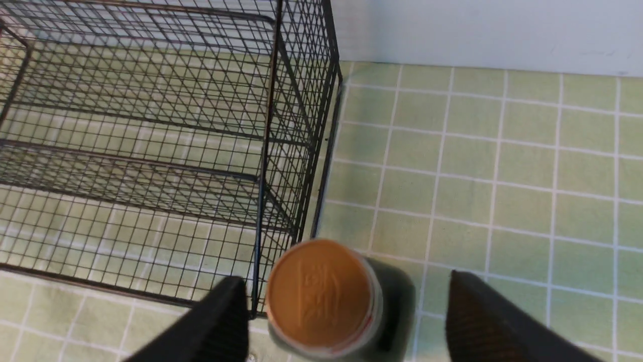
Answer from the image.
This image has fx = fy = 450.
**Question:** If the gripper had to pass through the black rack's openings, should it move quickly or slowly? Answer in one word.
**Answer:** Slowly

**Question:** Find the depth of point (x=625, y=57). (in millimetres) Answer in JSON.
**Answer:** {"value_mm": 403}

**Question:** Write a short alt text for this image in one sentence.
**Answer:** A robot gripper's view of a dark object with a round orange-brown end beside a black wire rack on a tiled surface.

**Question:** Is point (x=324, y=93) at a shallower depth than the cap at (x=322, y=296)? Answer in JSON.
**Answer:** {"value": false}

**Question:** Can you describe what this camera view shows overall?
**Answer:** A black wire rack stands on a pale surface marked with a grid of tiles, with a plain light wall behind it. Near the bottom of the view is a dark object with a rounded orange-brown end facing the camera. Blurry dark gripper fingers sit on either side of it.

